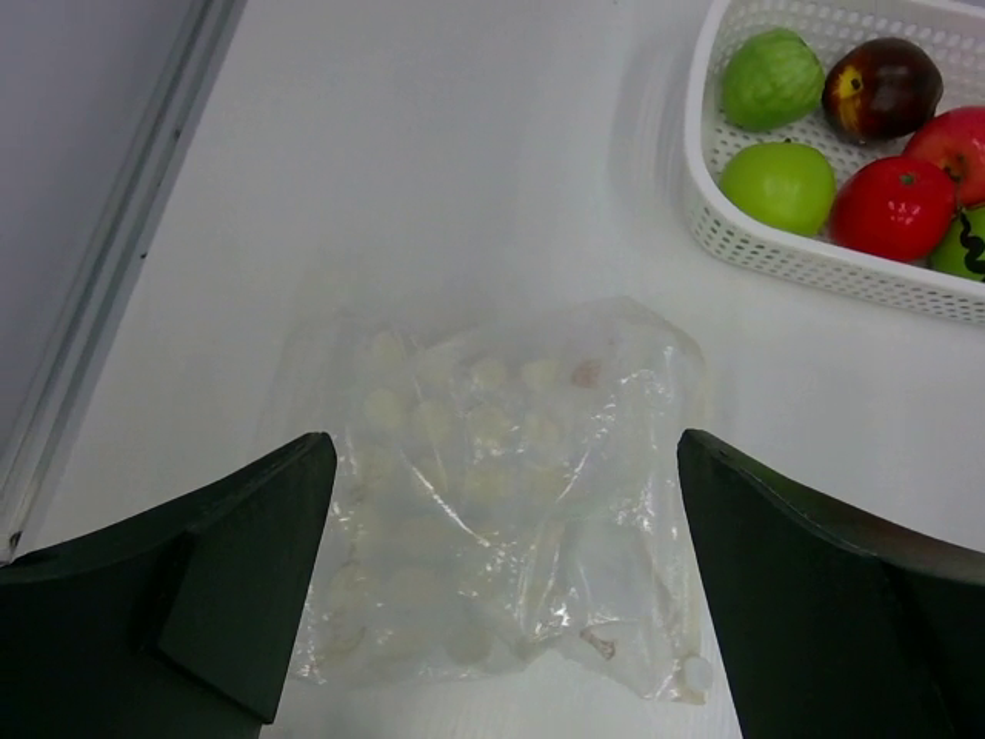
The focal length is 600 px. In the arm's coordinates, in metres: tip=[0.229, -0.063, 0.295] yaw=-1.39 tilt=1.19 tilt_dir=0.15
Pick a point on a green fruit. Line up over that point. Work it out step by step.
Green fruit: at (774, 76)
Going straight down, the gripper lands at: (478, 524)
Gap right in the image ~ 0.221 m
Gap up in the image ~ 0.331 m
Image right, in the arm's axes = (cos(yaw), sin(yaw)) = (cos(-1.39), sin(-1.39)) = (0.180, -0.984)
Image up, in the arm's axes = (-sin(yaw), cos(yaw)) = (0.984, 0.180)
Move = gap right * image right + gap up * image up = 0.221 * (0.180, -0.984) + 0.331 * (0.984, 0.180) = (0.365, -0.158) m
New position = tip + move = (0.229, -0.063) + (0.365, -0.158) = (0.594, -0.221) m
Length of the move = sqrt(0.365**2 + (-0.158)**2) = 0.398 m
Lined up to begin with (within 0.02 m)? 0.398 >= 0.02, so no
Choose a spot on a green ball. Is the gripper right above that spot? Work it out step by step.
Green ball: at (959, 254)
Going straight down, the gripper lands at: (478, 524)
Gap right in the image ~ 0.343 m
Gap up in the image ~ 0.187 m
Image right, in the arm's axes = (cos(yaw), sin(yaw)) = (cos(-1.39), sin(-1.39)) = (0.180, -0.984)
Image up, in the arm's axes = (-sin(yaw), cos(yaw)) = (0.984, 0.180)
Move = gap right * image right + gap up * image up = 0.343 * (0.180, -0.984) + 0.187 * (0.984, 0.180) = (0.246, -0.304) m
New position = tip + move = (0.229, -0.063) + (0.246, -0.304) = (0.475, -0.367) m
Length of the move = sqrt(0.246**2 + (-0.304)**2) = 0.391 m
Lined up (within 0.02 m)? 0.391 >= 0.02, so no
